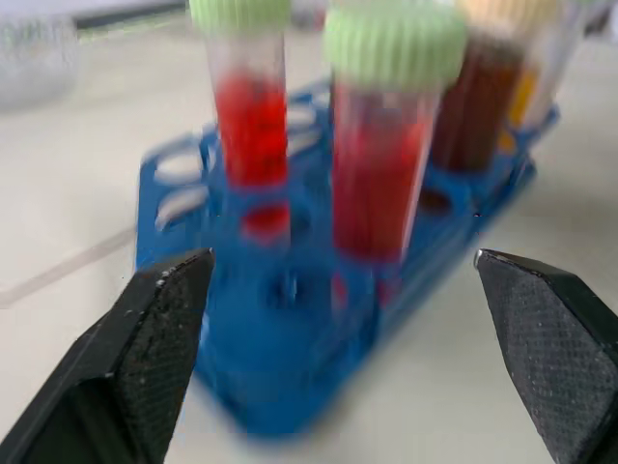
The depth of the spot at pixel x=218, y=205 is 166 mm.
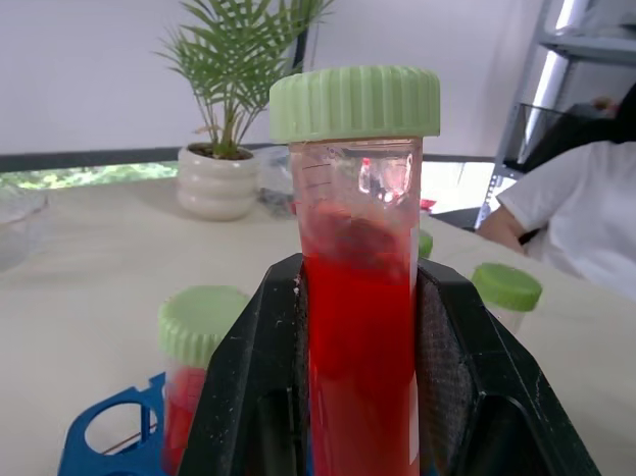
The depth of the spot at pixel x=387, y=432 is 89 mm.
